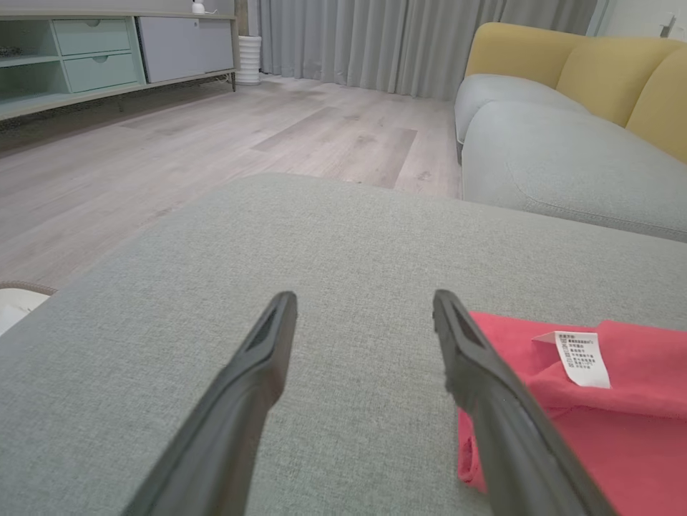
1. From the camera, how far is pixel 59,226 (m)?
It's 1.032 meters away.
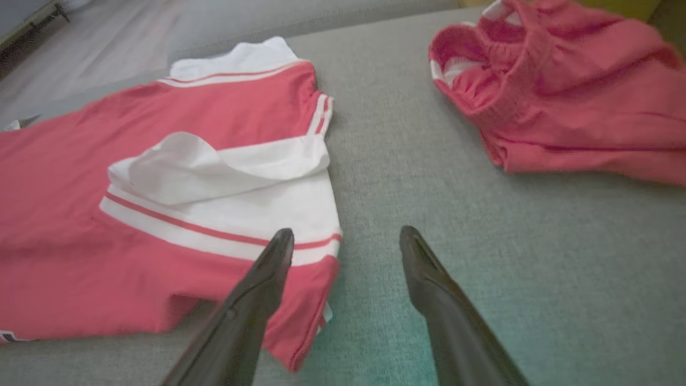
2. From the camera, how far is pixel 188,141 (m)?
It's 0.153 meters away.
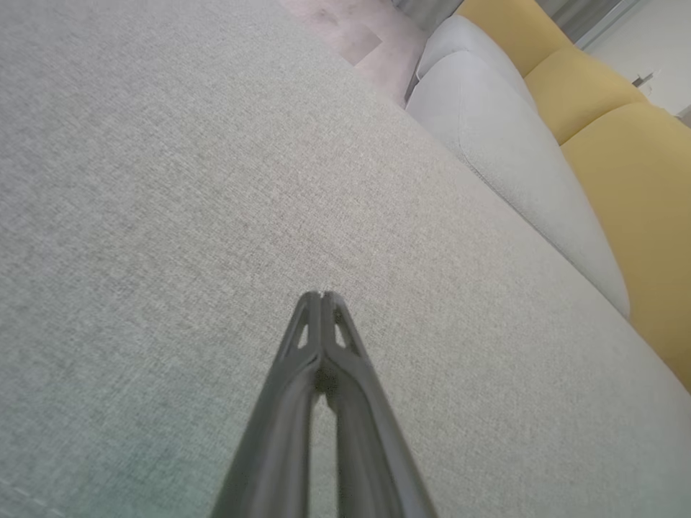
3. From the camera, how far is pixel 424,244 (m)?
It's 0.252 meters away.
